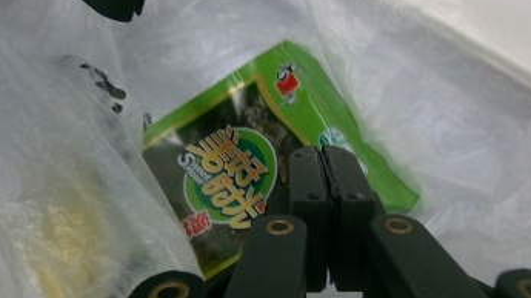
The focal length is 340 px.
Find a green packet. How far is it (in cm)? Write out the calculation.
Position in the image: (219, 145)
Endpoints: (175, 212), (354, 121)
Size in pixels = √((354 − 175)² + (212 − 121)²) = 201 px
Real size ≈ 10.2 cm
Depth = focal length × real size ÷ size in pixels = 340 × 10.2 ÷ 201 = 17.3 cm
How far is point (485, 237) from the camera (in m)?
0.143
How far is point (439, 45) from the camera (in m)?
0.184
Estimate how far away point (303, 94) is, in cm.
16.7
